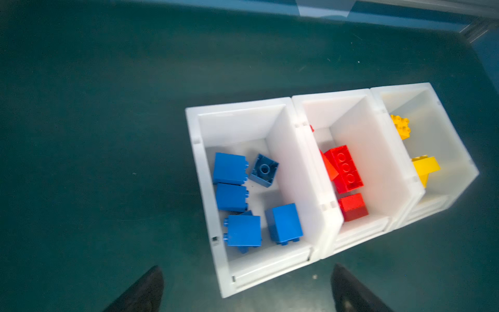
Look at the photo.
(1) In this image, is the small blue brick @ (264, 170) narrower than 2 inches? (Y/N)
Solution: Y.
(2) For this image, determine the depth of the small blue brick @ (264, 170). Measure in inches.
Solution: I'd estimate 9.8 inches.
